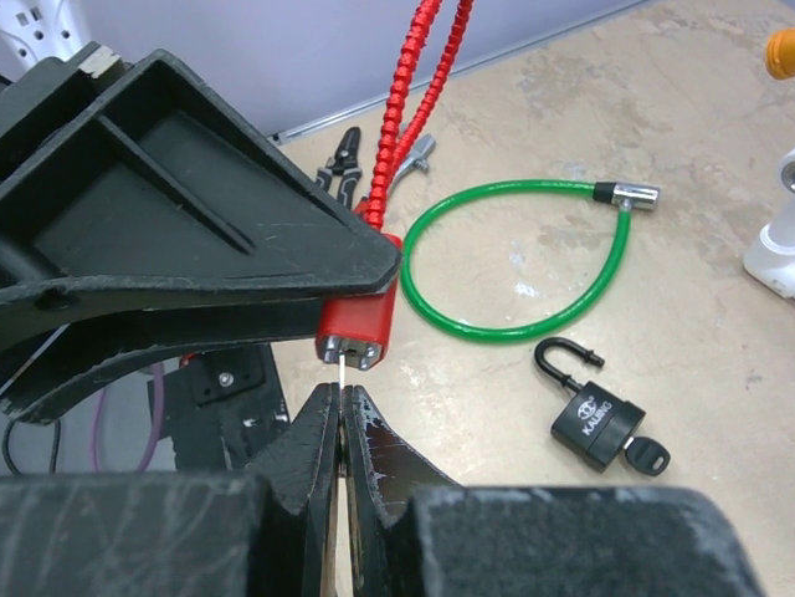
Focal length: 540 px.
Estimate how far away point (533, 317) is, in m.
0.493
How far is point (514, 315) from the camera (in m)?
0.499
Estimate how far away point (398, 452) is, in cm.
9.3
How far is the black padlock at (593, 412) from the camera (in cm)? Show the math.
Actual size ≈ 5.5 cm
Edge pixels: (559, 440), (615, 396)
Apparent size = sqrt((615 - 559)^2 + (440 - 396)^2) = 71 px
Depth = focal length * actual size / apparent size = 540 * 5.5 / 71 = 41.8 cm
